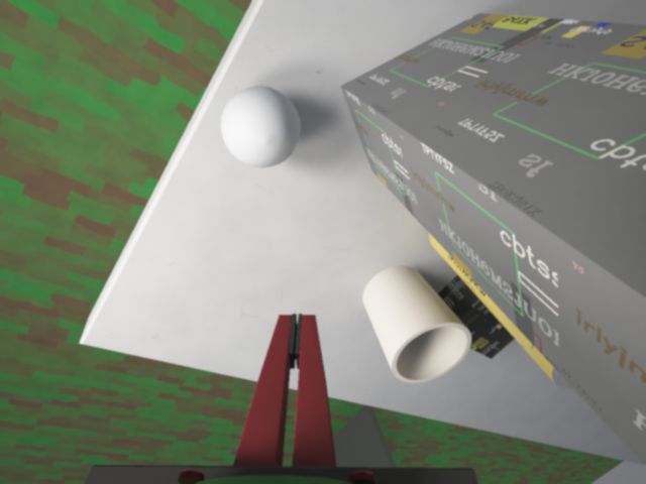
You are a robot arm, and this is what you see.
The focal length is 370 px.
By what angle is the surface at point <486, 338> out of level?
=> 0 degrees
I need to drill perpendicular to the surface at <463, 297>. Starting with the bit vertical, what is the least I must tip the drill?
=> 90 degrees
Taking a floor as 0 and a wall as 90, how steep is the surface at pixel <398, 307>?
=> 87 degrees
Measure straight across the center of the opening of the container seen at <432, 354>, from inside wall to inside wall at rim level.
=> 5.2 centimeters
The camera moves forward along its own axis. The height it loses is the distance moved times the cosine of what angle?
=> 36 degrees
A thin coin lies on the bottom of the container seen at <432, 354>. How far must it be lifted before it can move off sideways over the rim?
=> 6.3 centimeters
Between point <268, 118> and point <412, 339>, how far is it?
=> 16.0 centimeters
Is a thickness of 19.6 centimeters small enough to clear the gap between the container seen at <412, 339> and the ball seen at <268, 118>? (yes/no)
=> No
